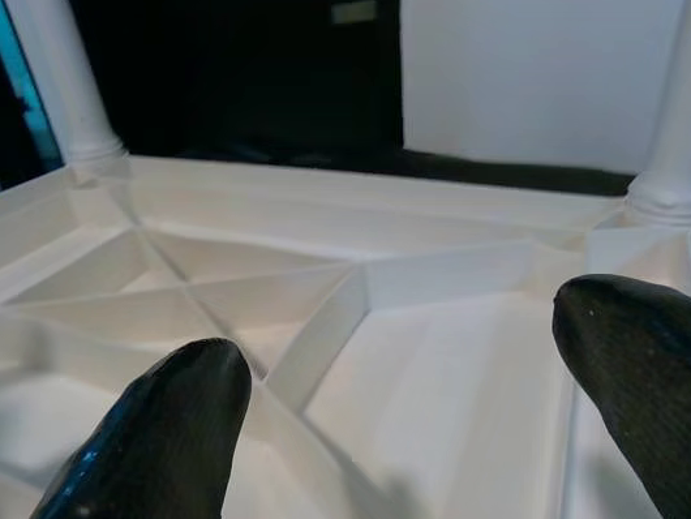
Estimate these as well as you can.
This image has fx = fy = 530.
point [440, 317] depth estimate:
32.5 cm
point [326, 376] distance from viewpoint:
27.7 cm
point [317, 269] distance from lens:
33.5 cm
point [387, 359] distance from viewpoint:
29.1 cm
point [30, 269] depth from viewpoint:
38.9 cm
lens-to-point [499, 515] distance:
19.3 cm
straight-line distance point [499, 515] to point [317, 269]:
18.3 cm
